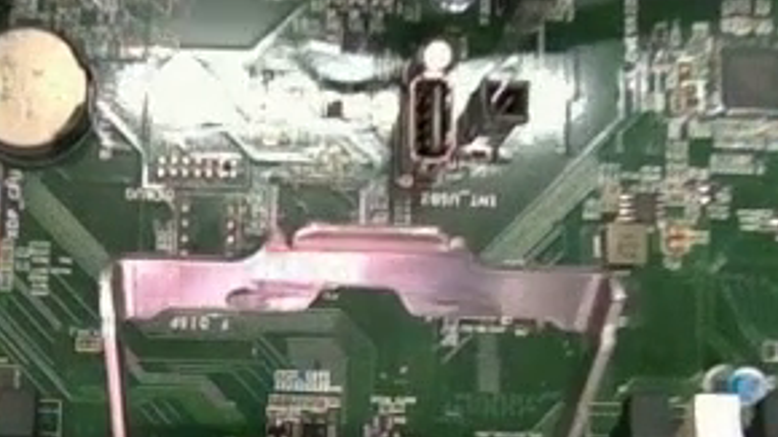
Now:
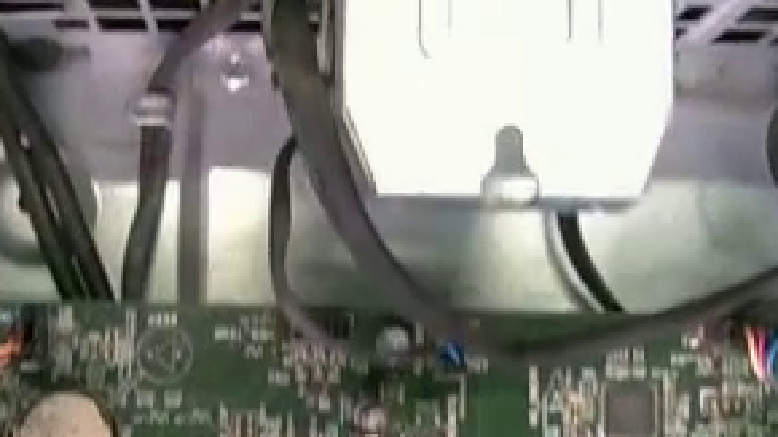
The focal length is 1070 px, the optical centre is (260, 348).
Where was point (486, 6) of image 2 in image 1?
out of view
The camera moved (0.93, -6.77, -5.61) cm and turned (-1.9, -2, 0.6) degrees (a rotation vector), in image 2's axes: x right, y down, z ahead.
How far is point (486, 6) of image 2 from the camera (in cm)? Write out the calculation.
Same point in image 1: out of view, so can't triangulate
Depth ≈ 15.5 cm
